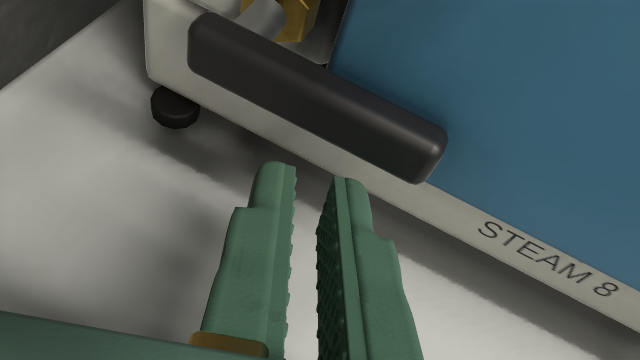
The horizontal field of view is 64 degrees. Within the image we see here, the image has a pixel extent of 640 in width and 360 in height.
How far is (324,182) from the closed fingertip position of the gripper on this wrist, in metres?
0.082

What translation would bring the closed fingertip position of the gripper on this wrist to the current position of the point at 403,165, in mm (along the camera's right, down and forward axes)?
(27, -10, -15)

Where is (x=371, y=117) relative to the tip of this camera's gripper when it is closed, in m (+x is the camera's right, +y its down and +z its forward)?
(0.017, -0.022, -0.020)

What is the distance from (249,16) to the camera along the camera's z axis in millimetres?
147

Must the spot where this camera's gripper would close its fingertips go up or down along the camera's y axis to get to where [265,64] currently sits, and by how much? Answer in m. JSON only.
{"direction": "up", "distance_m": 0.036}

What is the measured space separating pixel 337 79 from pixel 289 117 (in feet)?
0.057

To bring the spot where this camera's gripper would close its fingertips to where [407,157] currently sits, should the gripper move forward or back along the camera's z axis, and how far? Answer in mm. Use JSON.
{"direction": "back", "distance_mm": 18}

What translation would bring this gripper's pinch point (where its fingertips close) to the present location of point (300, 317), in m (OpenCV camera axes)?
(-0.003, 0.047, 0.042)

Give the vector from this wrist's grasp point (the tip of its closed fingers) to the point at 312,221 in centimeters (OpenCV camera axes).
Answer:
(0.1, 1.2, 6.8)

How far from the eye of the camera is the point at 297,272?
20.5 cm

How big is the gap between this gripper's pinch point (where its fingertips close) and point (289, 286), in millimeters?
61

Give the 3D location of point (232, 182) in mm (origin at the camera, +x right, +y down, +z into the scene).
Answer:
(-38, 1, 222)

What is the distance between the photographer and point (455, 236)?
219mm

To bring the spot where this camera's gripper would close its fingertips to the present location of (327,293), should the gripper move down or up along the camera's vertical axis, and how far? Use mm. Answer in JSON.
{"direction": "down", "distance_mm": 20}

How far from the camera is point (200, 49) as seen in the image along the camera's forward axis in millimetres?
138

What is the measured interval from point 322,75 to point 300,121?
1.5 cm

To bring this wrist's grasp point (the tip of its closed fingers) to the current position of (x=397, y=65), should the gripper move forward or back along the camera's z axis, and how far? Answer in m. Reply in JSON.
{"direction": "back", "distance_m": 0.020}

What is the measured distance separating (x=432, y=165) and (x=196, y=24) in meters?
0.073

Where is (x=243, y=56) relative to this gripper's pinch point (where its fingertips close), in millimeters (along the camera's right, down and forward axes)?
(-16, -38, -18)

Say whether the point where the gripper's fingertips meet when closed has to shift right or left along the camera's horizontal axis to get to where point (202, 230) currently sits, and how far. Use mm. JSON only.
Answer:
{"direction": "left", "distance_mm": 43}
